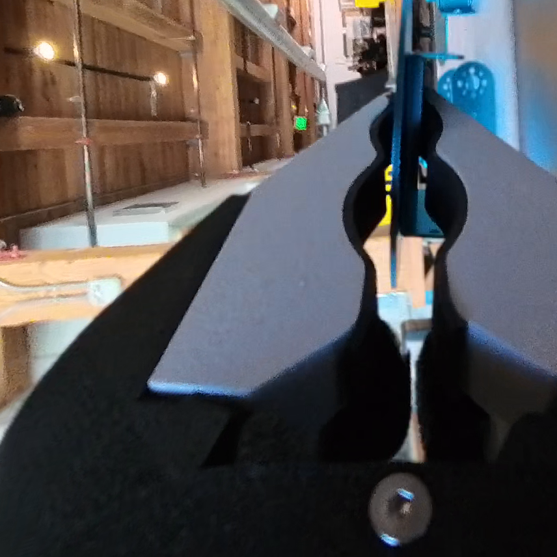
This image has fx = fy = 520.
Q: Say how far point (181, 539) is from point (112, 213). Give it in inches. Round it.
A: Just about 198 in.
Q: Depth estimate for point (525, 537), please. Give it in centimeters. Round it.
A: Estimated at 5 cm.
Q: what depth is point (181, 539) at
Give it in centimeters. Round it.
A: I'd estimate 6 cm.
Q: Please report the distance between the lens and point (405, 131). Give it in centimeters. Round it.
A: That's 11 cm.
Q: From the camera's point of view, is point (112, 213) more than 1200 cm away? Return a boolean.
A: false
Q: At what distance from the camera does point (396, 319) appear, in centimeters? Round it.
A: 387 cm, roughly.
